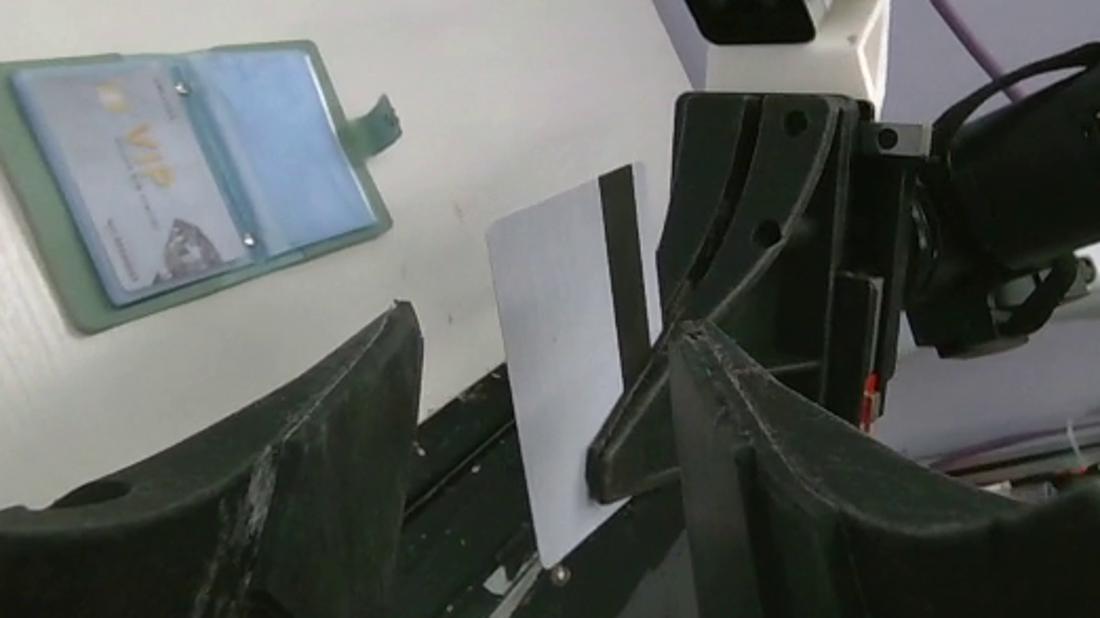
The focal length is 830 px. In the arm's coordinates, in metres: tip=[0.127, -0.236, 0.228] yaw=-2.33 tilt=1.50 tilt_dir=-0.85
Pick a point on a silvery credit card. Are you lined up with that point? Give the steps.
Silvery credit card: pixel (112, 129)
Spot straight below the gripper: (60, 529)
Gap right in the image: about -0.032 m, after correcting for the viewing angle (in raw pixels, the point is right of the landing spot)
Gap up in the image: about 0.142 m
Image right, in the arm's axes = (cos(yaw), sin(yaw)) = (cos(-2.33), sin(-2.33)) = (-0.688, -0.725)
Image up, in the arm's axes = (-sin(yaw), cos(yaw)) = (0.725, -0.688)
Move = gap right * image right + gap up * image up = -0.032 * (-0.688, -0.725) + 0.142 * (0.725, -0.688) = (0.125, -0.074) m
Goal = tip + move = (0.127, -0.236) + (0.125, -0.074) = (0.252, -0.310) m
Distance to move = sqrt(0.125^2 + (-0.074)^2) = 0.145 m
Lined up (within 0.02 m)? 0.145 >= 0.02, so no
